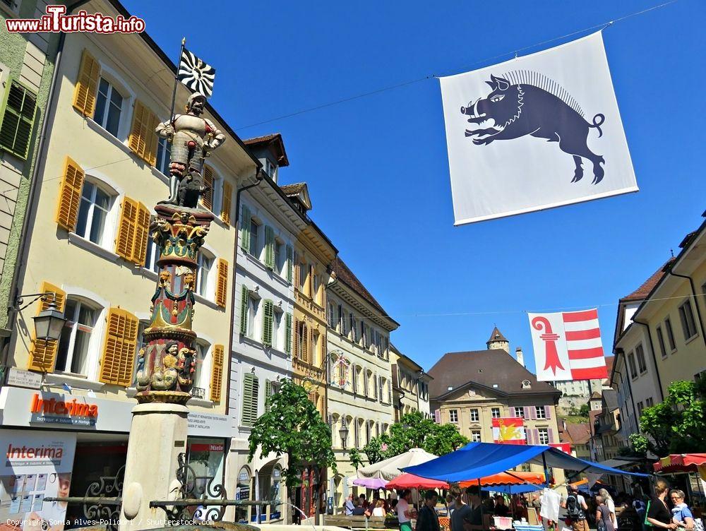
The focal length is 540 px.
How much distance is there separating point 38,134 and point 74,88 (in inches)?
69.9

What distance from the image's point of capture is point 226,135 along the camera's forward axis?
17.8m

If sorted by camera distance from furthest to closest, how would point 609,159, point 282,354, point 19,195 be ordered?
point 282,354 > point 19,195 > point 609,159

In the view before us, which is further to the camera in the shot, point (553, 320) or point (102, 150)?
point (553, 320)

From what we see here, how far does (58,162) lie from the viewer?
11.6m

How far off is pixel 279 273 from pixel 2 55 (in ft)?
44.8

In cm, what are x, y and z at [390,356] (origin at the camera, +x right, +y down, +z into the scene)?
(272, 671, 3978)

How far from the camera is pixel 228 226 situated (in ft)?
61.2

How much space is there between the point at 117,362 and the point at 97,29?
7.52 meters

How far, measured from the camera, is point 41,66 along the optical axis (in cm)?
1150

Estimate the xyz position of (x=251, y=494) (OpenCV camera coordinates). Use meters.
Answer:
(-3.34, 7.56, 17.88)

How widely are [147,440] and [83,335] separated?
762 centimetres

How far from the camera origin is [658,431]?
17422mm

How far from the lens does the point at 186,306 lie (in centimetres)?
614

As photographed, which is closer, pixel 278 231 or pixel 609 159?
pixel 609 159

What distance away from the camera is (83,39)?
12758 mm

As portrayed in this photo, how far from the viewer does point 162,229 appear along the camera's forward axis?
6.43 meters

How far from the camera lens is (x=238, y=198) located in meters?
19.6

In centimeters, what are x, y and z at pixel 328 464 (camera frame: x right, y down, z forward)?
(-73, 598, 1625)

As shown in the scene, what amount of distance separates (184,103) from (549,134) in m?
11.9

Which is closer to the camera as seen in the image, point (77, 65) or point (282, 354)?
point (77, 65)

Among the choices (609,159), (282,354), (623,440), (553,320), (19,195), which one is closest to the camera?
(609,159)

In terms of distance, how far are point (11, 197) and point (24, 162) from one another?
84 centimetres
